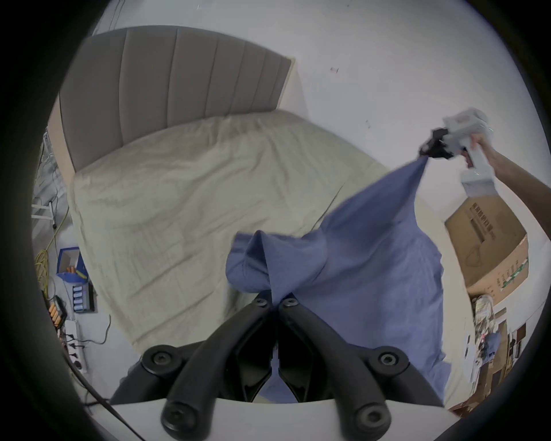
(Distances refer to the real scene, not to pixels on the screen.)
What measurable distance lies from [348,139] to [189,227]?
1.048 m

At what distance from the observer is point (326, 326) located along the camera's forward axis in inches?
2.53

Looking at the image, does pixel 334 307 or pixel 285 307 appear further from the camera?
pixel 334 307

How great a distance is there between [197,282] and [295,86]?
1182 mm

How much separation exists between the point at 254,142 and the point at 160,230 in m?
0.370

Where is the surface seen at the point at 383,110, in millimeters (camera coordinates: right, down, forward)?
(634, -653, 671)

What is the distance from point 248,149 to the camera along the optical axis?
0.409 m

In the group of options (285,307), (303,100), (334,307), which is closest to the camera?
(285,307)

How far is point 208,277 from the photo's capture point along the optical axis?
0.183 meters

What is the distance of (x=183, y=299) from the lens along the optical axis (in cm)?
15.5

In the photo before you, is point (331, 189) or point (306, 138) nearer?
point (331, 189)

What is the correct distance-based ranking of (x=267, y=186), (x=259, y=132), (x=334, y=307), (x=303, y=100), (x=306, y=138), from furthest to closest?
(x=303, y=100) → (x=306, y=138) → (x=259, y=132) → (x=267, y=186) → (x=334, y=307)

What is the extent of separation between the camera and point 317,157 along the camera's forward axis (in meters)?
0.515

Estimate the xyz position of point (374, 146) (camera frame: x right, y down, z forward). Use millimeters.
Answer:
(622, -470, 833)

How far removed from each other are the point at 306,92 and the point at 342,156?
1.937ft

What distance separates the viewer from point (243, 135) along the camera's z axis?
464mm

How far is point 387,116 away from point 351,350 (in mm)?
1118

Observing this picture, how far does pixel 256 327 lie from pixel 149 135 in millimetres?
557

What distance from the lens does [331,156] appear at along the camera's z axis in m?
0.571

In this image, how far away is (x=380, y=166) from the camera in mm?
790

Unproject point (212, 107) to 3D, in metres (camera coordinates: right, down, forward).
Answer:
(-0.247, -0.447, 0.508)

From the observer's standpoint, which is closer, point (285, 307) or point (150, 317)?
point (285, 307)

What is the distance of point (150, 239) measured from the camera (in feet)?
0.603
